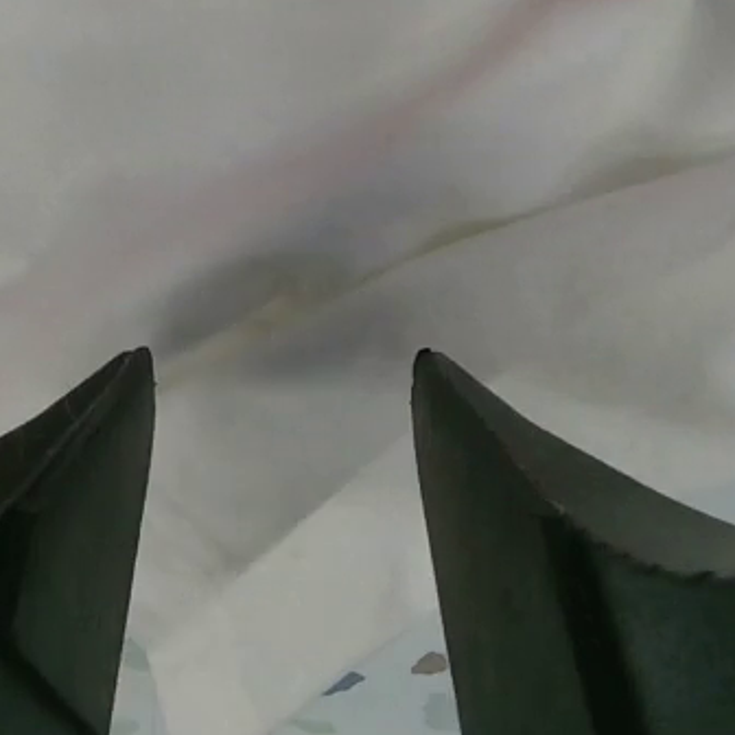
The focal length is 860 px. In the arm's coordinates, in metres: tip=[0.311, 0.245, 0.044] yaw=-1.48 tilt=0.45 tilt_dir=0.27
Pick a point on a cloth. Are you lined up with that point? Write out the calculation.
Cloth: at (287, 64)
Spot straight below the gripper: (297, 283)
Error right in the image ~ -0.001 m
Error up in the image ~ 0.047 m
Image right, in the arm's axes = (cos(yaw), sin(yaw)) = (cos(-1.48), sin(-1.48)) = (0.091, -0.996)
Image up, in the arm's axes = (-sin(yaw), cos(yaw)) = (0.996, 0.091)
Move = error right * image right + error up * image up = -0.001 * (0.091, -0.996) + 0.047 * (0.996, 0.091) = (0.047, 0.005) m
Goal = tip + move = (0.311, 0.245) + (0.047, 0.005) = (0.358, 0.250) m
Length of the move = sqrt(0.047**2 + 0.005**2) = 0.047 m
Lined up (within 0.02 m)? 0.047 >= 0.02, so no
